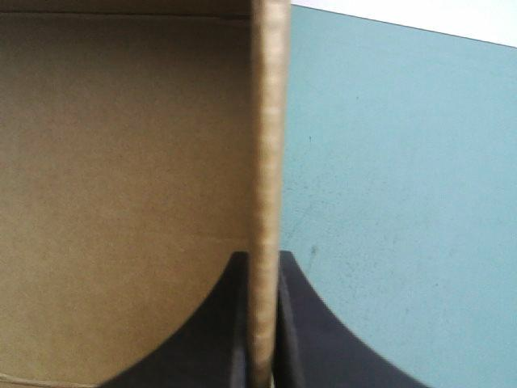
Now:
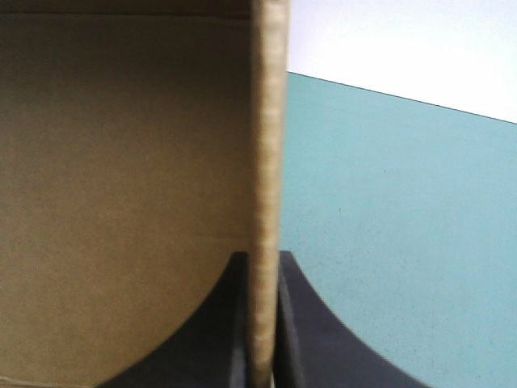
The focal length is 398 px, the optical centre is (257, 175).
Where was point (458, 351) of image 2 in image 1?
[418, 264]
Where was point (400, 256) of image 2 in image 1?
[367, 178]
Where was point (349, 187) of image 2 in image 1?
[320, 114]
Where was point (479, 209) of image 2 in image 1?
[451, 130]
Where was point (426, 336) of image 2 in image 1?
[387, 251]
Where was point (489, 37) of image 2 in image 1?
out of view
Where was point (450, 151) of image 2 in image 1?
[426, 73]
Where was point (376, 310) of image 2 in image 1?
[340, 229]
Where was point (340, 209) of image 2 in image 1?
[310, 135]
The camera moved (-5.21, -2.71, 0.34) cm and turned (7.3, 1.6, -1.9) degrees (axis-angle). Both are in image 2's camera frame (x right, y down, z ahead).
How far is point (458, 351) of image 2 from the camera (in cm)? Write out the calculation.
In image 1: (418, 264)
Lens distortion: small
With the camera's turn undone = (418, 264) rotated by (-7.3, -1.6, 1.9) degrees = (407, 323)
Parallax in x = 407 - 458 = -51 px
Pixels from centre = 407 - 257 = 150 px
Depth = (focal length * move right - pixels from centre * move ahead) / parallax = (398 * (-5.21) - 150 * 0.34) / (-51) = (-2073.58 - 51) / (-51) = -2124.58 / (-51) = 41.7 cm
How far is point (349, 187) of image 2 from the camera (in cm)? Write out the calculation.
In image 1: (320, 114)
Lens distortion: small
With the camera's turn undone = (320, 114) rotated by (-7.3, -1.6, 1.9) degrees = (309, 167)
Parallax in x = 309 - 349 = -40 px
Pixels from centre = 309 - 257 = 52 px
Depth = (focal length * move right - pixels from centre * move ahead) / parallax = (398 * (-5.21) - 52 * 0.34) / (-40) = (-2073.58 - 17.68) / (-40) = -2091.26 / (-40) = 52.3 cm
